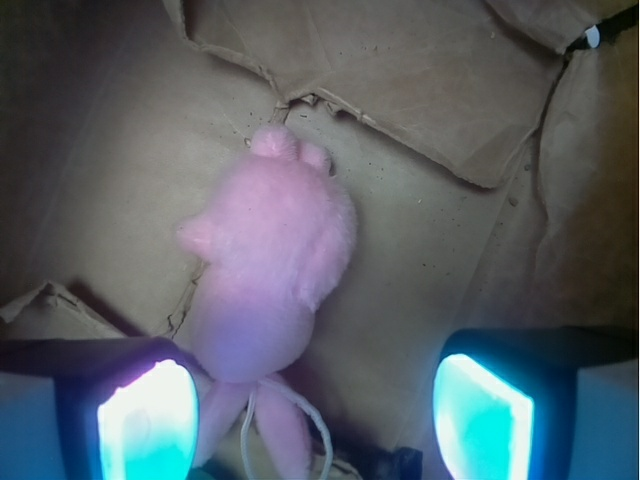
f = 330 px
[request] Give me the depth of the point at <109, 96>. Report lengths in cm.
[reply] 11.8 centimetres.
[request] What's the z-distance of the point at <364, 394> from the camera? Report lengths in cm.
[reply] About 11.9 centimetres.
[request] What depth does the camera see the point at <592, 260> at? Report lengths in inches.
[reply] It's roughly 3.7 inches from the lens.
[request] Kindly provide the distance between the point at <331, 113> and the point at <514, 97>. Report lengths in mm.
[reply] They're about 64 millimetres apart.
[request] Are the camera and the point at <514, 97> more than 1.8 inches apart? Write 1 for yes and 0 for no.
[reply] 1
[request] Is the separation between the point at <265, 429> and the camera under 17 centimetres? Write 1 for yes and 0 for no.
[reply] 1
